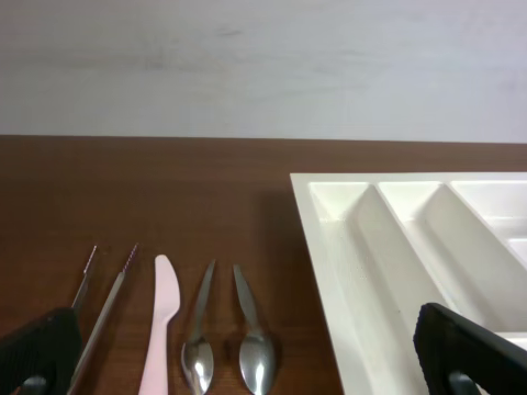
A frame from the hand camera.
If you stood behind the camera looking the way it points, which hand would be on the side of the tray at (472, 241): right or left? -> Right.
Turning the picture 90 degrees anticlockwise into portrait, which half would hold the tray at (472, 241), the top or bottom? -> Top.
